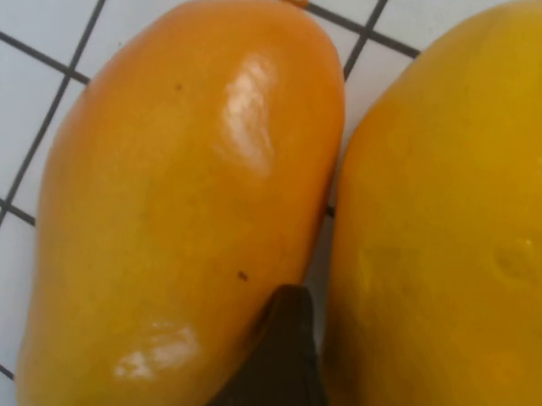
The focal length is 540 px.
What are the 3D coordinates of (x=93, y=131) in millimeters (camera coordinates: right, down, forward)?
(-35, -14, 110)

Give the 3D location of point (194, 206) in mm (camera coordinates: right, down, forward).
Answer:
(-15, 1, 106)

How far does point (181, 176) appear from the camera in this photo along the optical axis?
0.106 m

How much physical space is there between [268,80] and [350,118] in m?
0.045

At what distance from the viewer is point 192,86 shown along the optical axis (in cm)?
10.7

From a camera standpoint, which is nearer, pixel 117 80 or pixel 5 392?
pixel 117 80

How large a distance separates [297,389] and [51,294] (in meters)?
0.064

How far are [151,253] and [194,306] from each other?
0.044 ft

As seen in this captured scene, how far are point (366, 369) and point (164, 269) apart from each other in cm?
4.3

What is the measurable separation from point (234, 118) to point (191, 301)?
3.7cm

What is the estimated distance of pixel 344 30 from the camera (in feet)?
0.493

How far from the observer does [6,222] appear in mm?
179

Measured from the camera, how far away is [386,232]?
0.324 ft

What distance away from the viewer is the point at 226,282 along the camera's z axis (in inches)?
4.27

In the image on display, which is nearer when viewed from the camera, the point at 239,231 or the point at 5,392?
the point at 239,231

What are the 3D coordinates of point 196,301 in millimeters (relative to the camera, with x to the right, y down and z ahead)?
(-15, 19, 107)

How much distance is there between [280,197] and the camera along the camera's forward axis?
0.112m

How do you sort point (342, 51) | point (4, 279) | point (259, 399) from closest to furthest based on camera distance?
point (259, 399) < point (342, 51) < point (4, 279)

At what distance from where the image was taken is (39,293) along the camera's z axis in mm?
116

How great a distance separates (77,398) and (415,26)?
0.394 ft

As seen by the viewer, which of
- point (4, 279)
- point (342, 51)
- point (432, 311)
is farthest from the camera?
point (4, 279)

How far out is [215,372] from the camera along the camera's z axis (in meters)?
0.111
